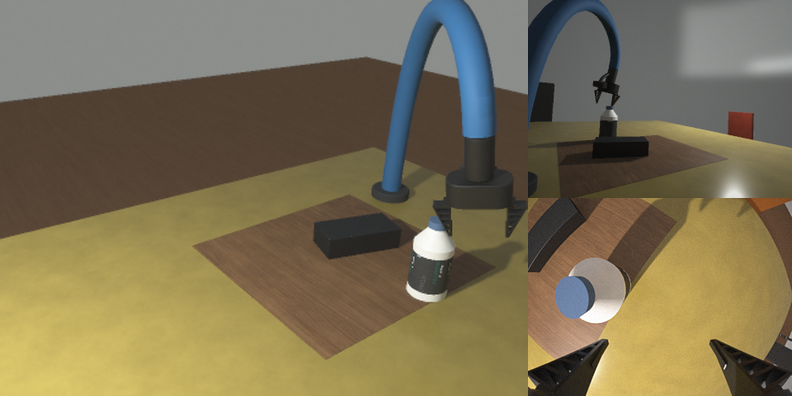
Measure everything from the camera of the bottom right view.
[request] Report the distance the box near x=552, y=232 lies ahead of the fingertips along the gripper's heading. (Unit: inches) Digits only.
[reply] 3.1
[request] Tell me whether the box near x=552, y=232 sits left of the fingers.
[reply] Yep
